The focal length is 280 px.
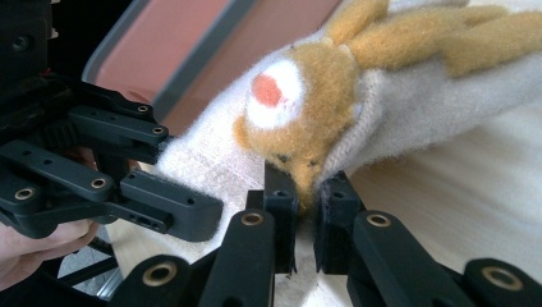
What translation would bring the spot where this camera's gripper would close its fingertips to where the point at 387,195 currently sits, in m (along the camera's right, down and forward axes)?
(0.064, 0.019, 0.061)

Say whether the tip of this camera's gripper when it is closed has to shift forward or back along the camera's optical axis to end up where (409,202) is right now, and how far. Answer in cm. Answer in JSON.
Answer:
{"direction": "forward", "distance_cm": 5.2}

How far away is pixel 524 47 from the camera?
94 mm

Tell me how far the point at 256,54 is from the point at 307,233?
176 millimetres

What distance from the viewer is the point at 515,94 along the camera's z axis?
0.096 metres

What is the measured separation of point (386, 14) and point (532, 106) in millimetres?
120

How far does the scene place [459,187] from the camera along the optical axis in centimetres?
15.4

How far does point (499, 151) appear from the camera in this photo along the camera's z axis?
0.151 metres

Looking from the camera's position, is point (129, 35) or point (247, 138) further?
point (129, 35)

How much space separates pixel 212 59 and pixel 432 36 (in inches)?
5.97

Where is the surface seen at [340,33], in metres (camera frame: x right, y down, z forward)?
(0.023, -0.039, 0.091)

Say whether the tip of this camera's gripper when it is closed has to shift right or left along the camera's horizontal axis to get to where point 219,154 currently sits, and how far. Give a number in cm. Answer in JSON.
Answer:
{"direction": "left", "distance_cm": 2.9}

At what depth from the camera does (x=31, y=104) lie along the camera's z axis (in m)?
0.135

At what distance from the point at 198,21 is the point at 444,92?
0.346m

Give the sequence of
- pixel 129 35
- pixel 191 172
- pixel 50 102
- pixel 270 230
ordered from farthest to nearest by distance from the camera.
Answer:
pixel 129 35 > pixel 50 102 > pixel 191 172 > pixel 270 230

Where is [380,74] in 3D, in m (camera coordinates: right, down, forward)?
(0.035, -0.025, 0.089)

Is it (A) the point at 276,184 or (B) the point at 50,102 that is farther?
(B) the point at 50,102

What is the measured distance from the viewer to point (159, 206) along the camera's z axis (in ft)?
0.376

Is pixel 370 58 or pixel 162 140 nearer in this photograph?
pixel 370 58

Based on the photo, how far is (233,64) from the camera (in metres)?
0.218

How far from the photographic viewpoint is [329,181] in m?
0.088

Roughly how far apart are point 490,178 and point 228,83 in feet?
0.603

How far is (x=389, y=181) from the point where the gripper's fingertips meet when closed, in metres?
0.093

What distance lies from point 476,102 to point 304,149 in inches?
2.45

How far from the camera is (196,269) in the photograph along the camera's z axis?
0.056 meters

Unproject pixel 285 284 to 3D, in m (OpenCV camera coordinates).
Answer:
(0.005, 0.044, 0.094)

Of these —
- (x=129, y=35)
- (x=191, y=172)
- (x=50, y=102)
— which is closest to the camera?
(x=191, y=172)
